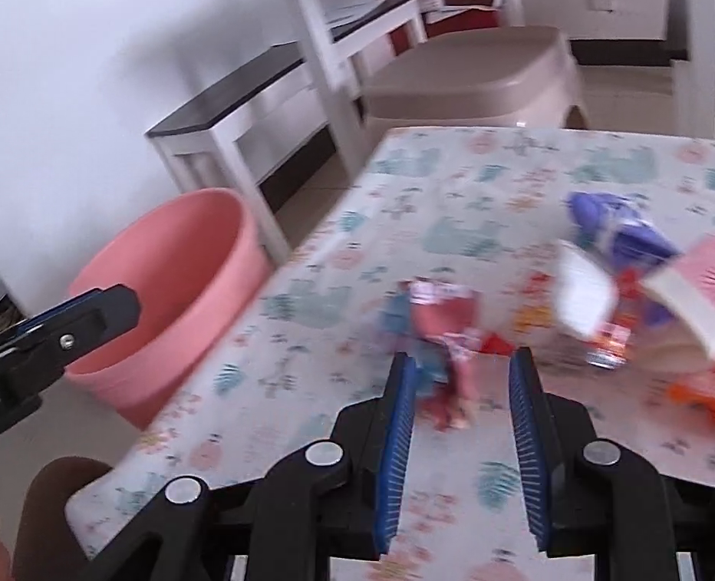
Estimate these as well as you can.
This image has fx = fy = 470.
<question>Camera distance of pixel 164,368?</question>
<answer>Estimated at 30.1 cm.</answer>
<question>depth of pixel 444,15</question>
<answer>Its depth is about 154.7 cm.</answer>
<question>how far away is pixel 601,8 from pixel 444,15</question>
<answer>Close to 60.4 cm.</answer>
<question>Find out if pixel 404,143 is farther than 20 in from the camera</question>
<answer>No.</answer>
